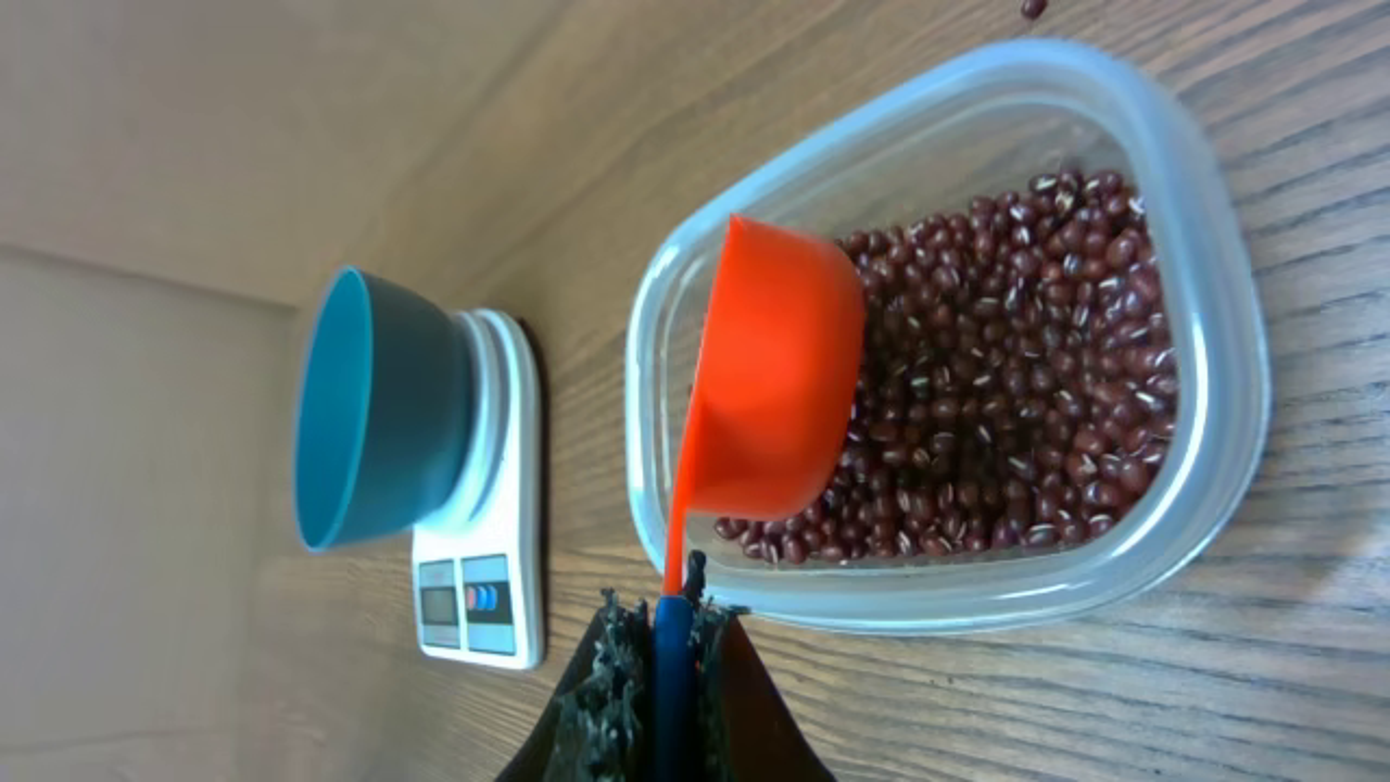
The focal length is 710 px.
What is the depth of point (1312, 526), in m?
0.154
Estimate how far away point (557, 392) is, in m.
0.419
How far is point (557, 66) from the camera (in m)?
0.488
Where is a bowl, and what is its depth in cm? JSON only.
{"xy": [1030, 107], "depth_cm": 15.0}
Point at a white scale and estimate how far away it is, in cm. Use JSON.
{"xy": [474, 552], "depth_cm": 42.3}
